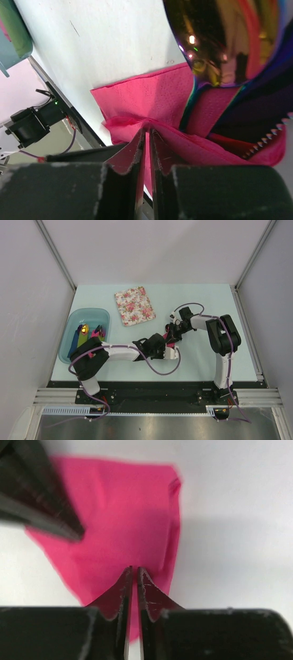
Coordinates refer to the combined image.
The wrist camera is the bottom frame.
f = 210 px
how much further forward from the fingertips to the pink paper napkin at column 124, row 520 30 mm
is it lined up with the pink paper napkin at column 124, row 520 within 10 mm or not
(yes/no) no
